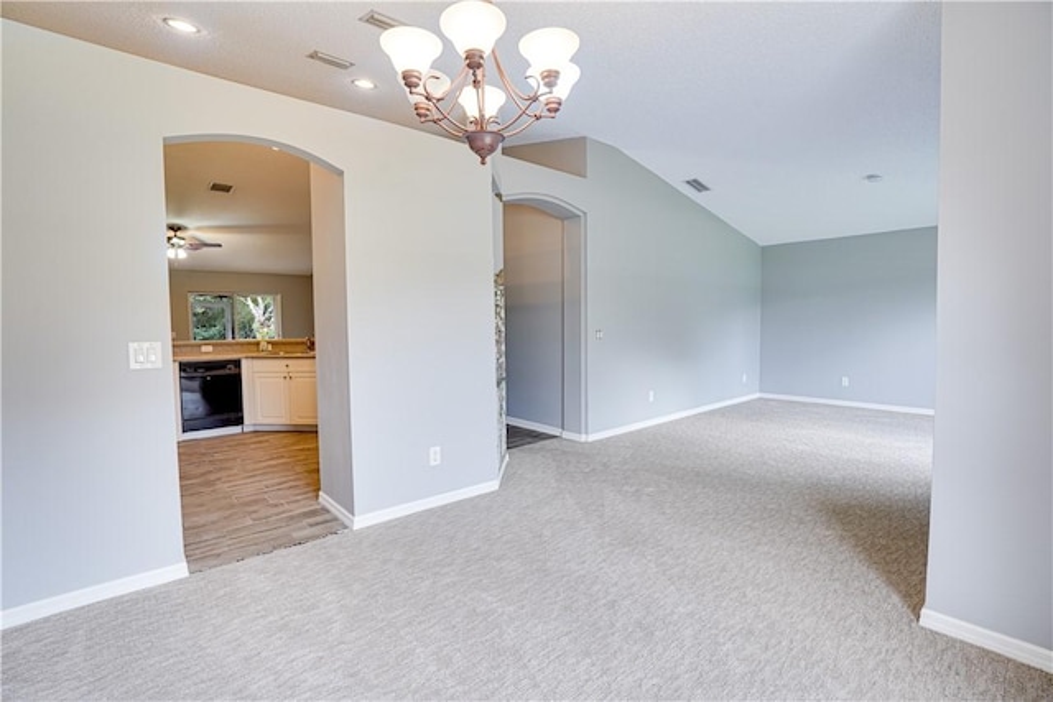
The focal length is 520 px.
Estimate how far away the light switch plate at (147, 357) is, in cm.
251.5
